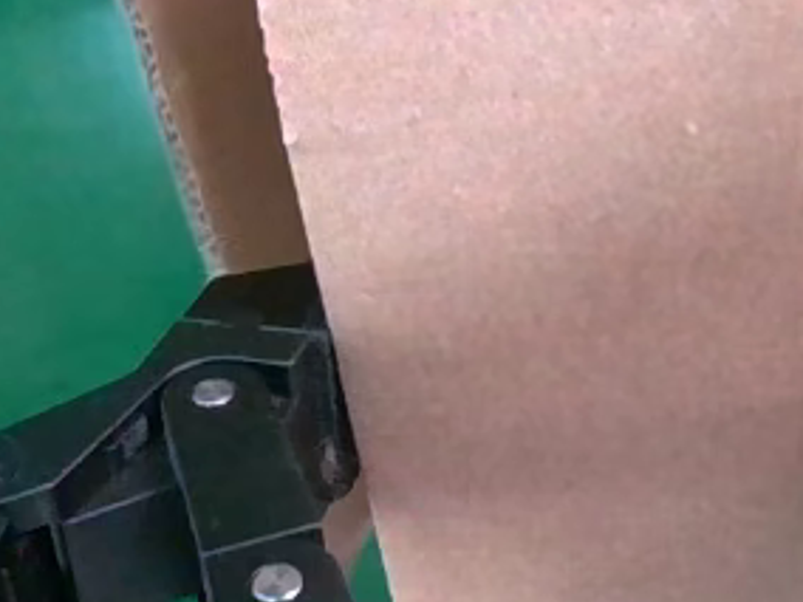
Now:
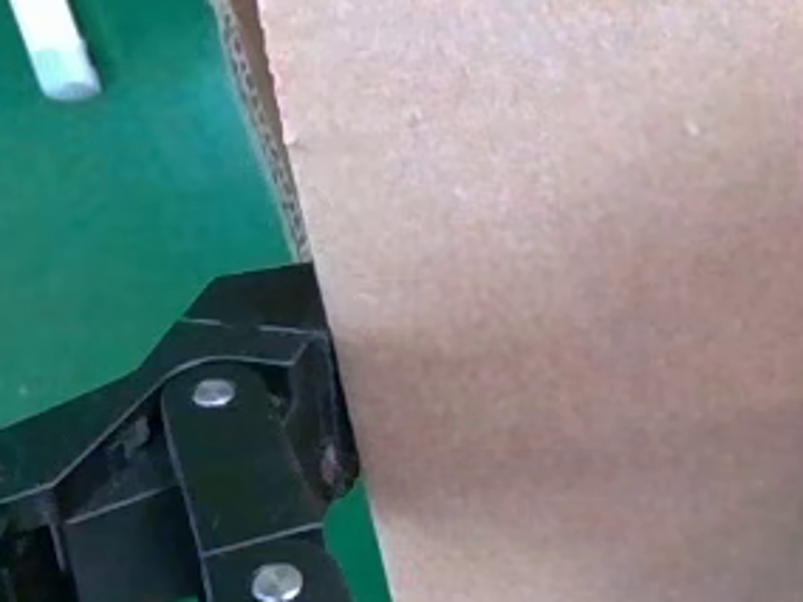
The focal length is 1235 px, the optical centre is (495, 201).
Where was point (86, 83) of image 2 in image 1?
out of view
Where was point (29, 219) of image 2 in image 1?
out of view
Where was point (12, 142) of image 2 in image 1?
out of view
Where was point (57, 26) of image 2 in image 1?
out of view
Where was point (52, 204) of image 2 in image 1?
out of view
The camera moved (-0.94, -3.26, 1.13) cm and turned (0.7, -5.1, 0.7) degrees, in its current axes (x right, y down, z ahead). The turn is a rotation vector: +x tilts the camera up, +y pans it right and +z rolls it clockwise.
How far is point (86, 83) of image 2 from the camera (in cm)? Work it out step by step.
Match in image 1: out of view, so can't triangulate
Depth ≈ 110.7 cm
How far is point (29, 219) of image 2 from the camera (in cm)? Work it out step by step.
Match in image 1: out of view, so can't triangulate
Depth ≈ 119.7 cm
